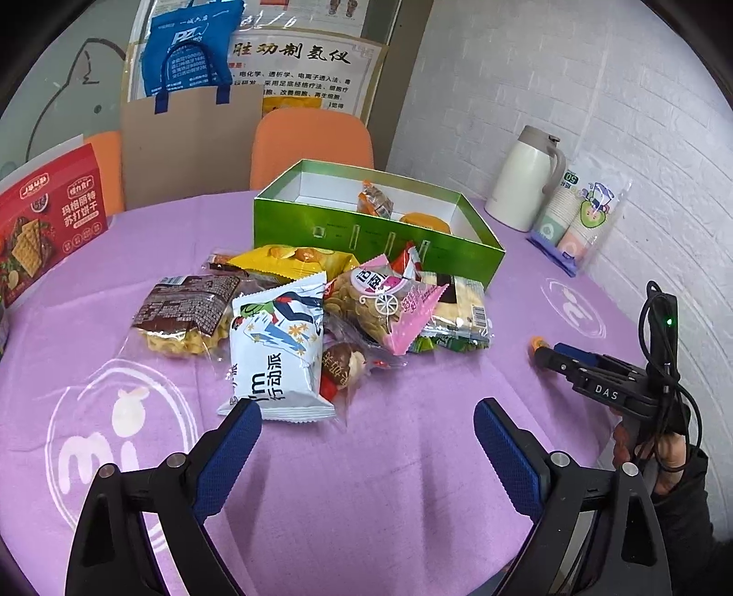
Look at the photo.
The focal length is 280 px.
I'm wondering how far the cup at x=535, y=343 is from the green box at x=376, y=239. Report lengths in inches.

The distance is about 8.0 inches.

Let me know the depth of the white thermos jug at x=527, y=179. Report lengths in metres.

I'd say 0.501 metres.

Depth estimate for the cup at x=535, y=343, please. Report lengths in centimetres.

Depth: 26.8 centimetres.

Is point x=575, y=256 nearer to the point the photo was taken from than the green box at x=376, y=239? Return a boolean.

False

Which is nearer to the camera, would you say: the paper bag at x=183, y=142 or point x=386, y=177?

Point x=386, y=177 is the nearer one.

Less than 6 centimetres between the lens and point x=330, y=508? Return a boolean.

False

